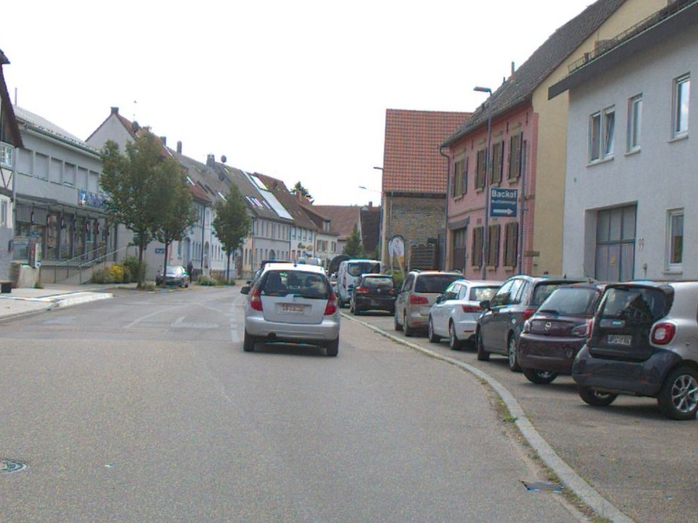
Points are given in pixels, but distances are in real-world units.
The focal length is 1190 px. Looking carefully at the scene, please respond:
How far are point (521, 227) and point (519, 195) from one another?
4.66 ft

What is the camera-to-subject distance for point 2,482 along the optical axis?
821 cm

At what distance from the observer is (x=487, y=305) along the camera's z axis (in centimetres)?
2193

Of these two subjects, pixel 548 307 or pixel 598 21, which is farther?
pixel 598 21

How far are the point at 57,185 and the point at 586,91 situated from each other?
42104 millimetres

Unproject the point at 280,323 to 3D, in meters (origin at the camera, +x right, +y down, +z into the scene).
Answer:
(-1.21, 1.04, 20.99)

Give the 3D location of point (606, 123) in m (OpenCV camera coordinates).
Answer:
(7.13, -3.65, 33.47)

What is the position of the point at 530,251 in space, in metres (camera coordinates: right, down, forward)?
(6.31, -0.33, 41.93)

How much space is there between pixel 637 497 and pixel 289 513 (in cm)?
261

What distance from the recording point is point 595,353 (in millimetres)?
14873

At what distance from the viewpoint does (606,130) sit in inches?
1318

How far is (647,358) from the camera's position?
14024mm

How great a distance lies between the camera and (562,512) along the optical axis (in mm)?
8062

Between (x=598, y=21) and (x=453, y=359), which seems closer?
(x=453, y=359)

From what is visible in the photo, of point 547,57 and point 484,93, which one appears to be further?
point 547,57

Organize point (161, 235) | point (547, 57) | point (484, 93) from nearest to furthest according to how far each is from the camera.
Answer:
point (484, 93), point (547, 57), point (161, 235)

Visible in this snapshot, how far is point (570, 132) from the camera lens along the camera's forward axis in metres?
36.6

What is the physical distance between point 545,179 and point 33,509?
1414 inches

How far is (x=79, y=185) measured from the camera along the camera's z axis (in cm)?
7515

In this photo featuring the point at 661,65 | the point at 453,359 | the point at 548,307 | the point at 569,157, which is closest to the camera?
the point at 548,307

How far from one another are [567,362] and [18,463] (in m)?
9.50

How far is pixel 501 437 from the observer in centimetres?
1167

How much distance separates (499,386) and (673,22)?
12889 millimetres
